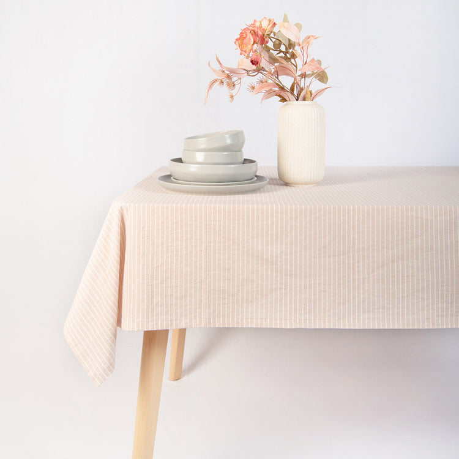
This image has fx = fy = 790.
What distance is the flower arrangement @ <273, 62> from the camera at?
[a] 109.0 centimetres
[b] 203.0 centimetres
b
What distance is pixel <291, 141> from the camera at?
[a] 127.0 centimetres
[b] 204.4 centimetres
b
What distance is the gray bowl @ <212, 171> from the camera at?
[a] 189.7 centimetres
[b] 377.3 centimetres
a
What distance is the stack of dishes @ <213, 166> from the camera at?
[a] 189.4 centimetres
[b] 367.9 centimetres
a
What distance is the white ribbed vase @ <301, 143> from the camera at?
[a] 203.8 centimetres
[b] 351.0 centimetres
a
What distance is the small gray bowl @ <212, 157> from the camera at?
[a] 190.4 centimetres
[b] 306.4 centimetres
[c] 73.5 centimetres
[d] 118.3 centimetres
a
